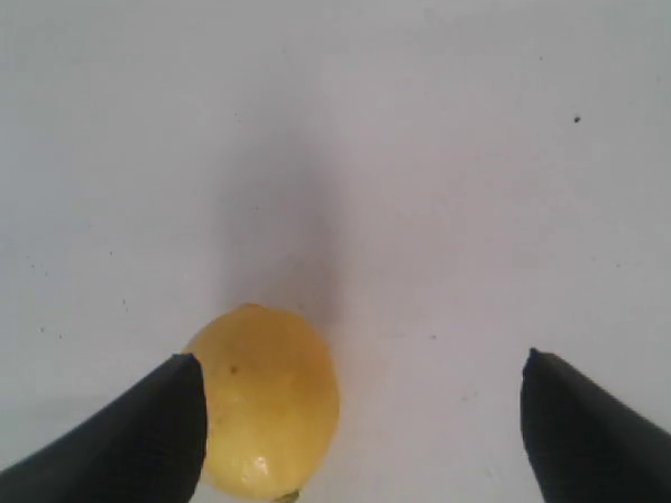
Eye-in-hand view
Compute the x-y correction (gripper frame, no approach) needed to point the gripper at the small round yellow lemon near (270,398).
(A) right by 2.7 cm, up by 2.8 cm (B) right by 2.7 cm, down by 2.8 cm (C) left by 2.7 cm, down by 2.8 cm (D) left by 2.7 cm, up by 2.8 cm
C
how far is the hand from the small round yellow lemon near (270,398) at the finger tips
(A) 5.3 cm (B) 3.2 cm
A
